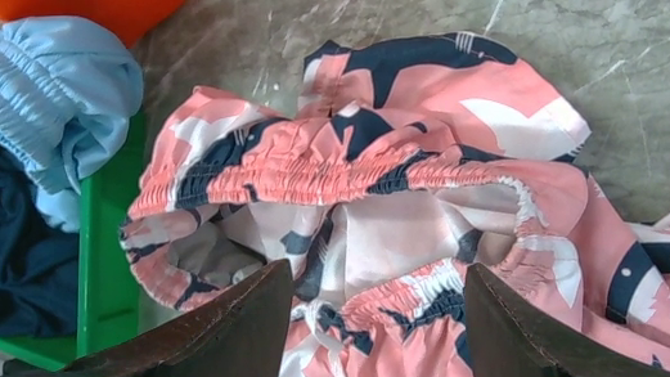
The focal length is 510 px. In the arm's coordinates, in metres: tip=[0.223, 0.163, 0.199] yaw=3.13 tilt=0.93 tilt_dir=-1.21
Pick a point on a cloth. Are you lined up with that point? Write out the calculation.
Cloth: pixel (55, 81)
Spot straight below the gripper: (492, 241)
Gap right in the image ≈ -0.272 m
Gap up in the image ≈ 0.097 m
Image right, in the arm's axes = (cos(yaw), sin(yaw)) = (cos(3.13), sin(3.13)) = (-1.000, 0.012)
Image up, in the arm's axes = (-sin(yaw), cos(yaw)) = (-0.012, -1.000)
Move = gap right × image right + gap up × image up = -0.272 × (-1.000, 0.012) + 0.097 × (-0.012, -1.000) = (0.271, -0.100) m
Target = tip + move = (0.223, 0.163) + (0.271, -0.100) = (0.494, 0.063) m
Distance to move = √(0.271² + (-0.100)²) = 0.289 m
Lined up (within 0.02 m)? 0.289 ≥ 0.02, so no
